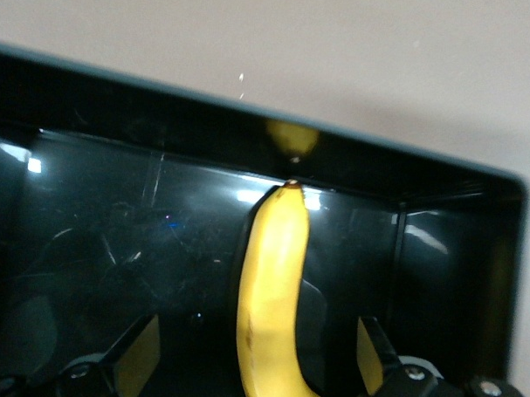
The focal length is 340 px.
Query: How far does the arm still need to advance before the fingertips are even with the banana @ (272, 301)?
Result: Around 4.2 centimeters forward.
